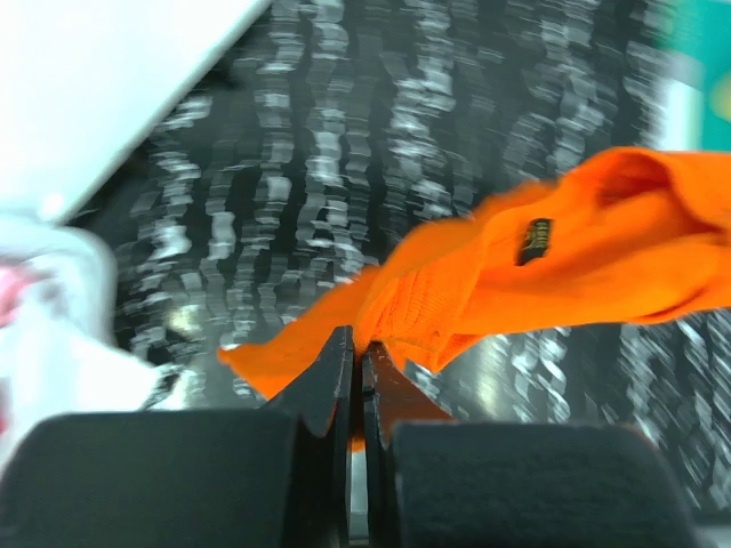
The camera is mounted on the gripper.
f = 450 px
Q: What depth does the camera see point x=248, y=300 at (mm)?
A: 493 mm
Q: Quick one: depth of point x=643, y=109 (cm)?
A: 61.6 cm
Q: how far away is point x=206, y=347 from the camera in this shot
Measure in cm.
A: 48.2 cm
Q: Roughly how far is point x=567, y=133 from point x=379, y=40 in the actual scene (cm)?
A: 27.3 cm
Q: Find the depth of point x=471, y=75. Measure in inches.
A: 22.1 in
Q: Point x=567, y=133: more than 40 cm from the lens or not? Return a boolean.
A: True
